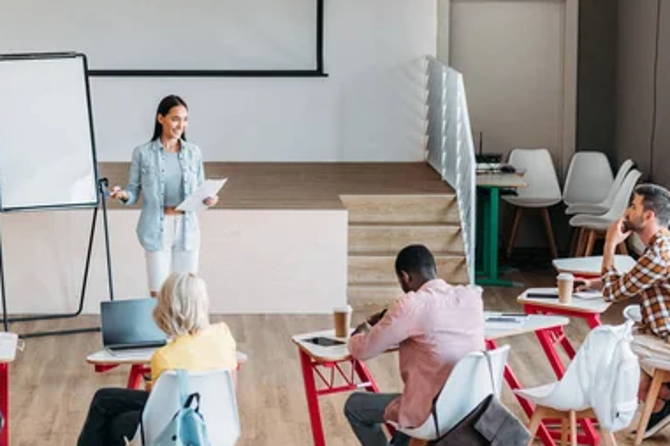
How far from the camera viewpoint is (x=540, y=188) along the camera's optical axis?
12.1 metres

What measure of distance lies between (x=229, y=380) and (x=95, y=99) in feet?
21.5

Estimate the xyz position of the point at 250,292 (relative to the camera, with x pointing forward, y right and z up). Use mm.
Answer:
(10028, -530, -436)

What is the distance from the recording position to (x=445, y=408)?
19.5 ft

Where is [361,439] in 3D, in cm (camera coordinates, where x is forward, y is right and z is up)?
(638, 11, -87)

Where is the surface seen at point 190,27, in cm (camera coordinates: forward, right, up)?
(1189, -107, 146)

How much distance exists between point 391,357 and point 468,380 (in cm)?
302

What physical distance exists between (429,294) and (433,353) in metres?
0.22

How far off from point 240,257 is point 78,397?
2207 millimetres

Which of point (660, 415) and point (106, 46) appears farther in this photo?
point (106, 46)

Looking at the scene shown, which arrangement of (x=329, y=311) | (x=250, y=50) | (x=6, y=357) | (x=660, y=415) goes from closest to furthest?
(x=6, y=357)
(x=660, y=415)
(x=329, y=311)
(x=250, y=50)

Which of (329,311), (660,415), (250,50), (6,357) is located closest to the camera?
(6,357)

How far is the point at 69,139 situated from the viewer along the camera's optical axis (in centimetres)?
928

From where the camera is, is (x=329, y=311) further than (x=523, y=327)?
Yes

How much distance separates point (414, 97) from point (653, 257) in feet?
17.4

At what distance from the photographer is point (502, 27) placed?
40.8 feet

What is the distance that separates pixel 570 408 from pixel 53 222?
14.4 feet

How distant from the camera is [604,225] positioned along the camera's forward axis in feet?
36.7

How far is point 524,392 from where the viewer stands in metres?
6.70

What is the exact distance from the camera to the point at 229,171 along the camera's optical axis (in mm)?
11723

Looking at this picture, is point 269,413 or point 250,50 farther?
point 250,50

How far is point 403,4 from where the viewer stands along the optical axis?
39.4 feet

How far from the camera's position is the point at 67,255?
9938 millimetres
